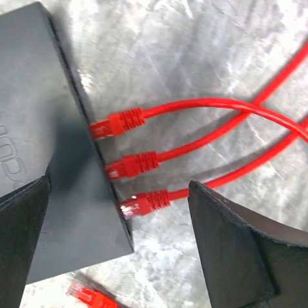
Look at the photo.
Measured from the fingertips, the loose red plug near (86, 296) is 4 inches away.
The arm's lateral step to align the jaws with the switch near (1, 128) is 3 inches to the left.
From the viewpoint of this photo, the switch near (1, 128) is 6 inches away.
